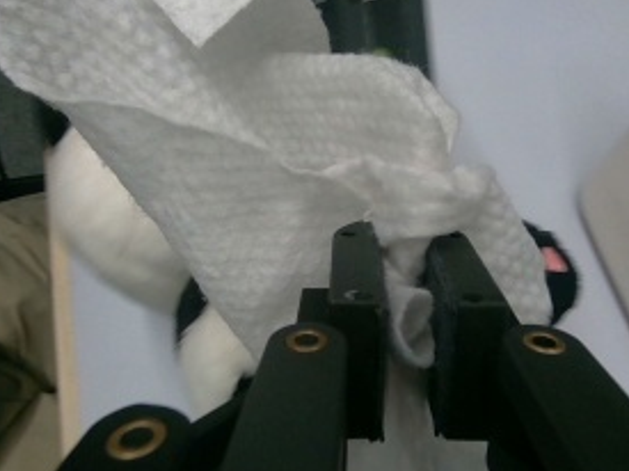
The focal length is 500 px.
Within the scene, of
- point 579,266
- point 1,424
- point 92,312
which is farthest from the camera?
point 1,424

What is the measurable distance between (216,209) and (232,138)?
15 millimetres

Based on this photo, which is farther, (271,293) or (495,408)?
(271,293)

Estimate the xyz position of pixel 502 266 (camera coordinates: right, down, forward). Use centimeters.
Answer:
(4.2, 0.7, 10.9)

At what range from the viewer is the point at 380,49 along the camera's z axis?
203 mm

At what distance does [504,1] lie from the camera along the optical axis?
428mm

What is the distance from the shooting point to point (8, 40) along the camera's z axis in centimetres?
9.6

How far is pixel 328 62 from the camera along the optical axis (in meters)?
0.108

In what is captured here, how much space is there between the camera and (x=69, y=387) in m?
0.261

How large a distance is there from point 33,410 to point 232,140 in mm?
376

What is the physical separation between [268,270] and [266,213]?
0.040ft

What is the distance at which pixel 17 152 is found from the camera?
1.118m

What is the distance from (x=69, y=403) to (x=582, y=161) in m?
0.357

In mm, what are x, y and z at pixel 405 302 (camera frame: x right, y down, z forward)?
(17, 12, 89)

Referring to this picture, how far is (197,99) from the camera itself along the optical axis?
100 millimetres

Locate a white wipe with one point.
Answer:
(250, 122)

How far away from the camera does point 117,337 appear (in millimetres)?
270

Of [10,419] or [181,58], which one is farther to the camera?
[10,419]
